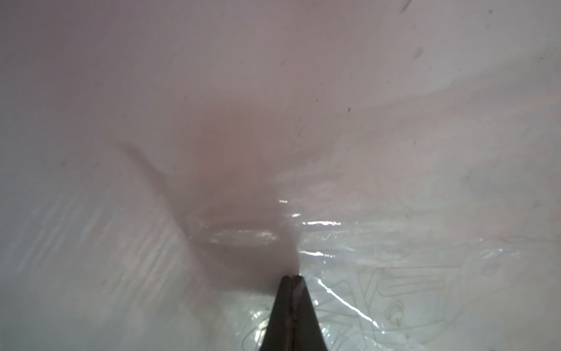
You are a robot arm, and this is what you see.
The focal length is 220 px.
[request] Is point <175, 63> nearer the camera than point <160, 329> is?
[reply] yes
[request] Could you estimate how far point <176, 233> is from the camera? Round it. Tell me briefly.
[reply] 0.08 meters or so.
[request] depth from camera for point <149, 104>
Round it. Answer in a sentence.
[reply] It's about 0.07 meters away.
[request] Between point <333, 143> and point <160, 329>, how far is it? Round it. Tell me briefly.
[reply] roughly 0.10 meters
